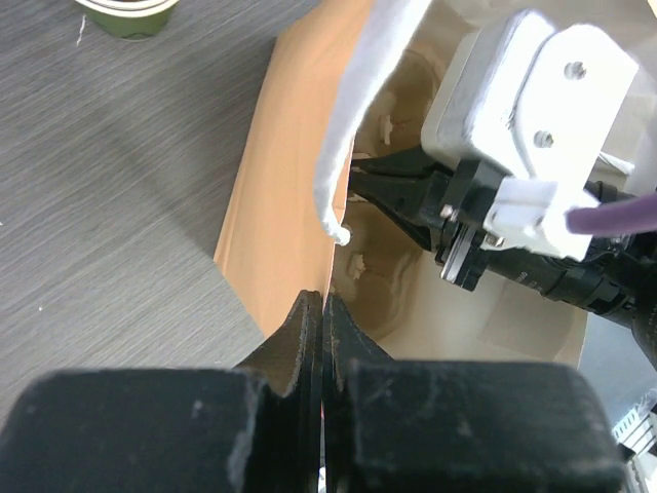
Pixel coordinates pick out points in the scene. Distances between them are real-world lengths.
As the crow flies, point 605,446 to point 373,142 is 31 centimetres.
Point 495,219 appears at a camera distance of 11 centimetres.
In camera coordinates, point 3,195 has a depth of 30 centimetres.
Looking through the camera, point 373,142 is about 32 centimetres away.
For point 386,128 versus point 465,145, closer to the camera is point 465,145.
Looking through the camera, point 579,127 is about 11 centimetres away.
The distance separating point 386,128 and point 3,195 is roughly 30 centimetres.
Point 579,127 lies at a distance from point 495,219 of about 3 centimetres.
